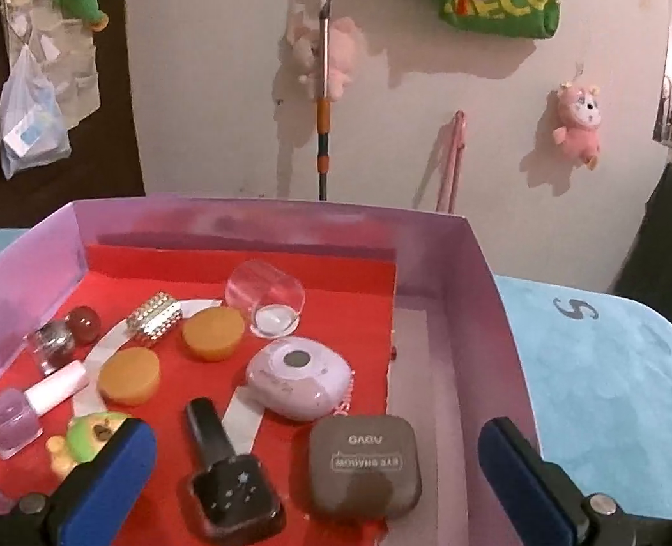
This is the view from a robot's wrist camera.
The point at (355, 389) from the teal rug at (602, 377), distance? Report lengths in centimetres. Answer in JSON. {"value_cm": 17.4}
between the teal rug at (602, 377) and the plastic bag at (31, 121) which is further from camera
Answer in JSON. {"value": "plastic bag"}
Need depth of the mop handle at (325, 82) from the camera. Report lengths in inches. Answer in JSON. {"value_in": 36.9}
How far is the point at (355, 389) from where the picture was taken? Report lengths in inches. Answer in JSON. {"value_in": 8.1}
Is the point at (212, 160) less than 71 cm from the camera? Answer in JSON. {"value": false}
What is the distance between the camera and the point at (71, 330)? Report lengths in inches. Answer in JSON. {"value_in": 8.4}
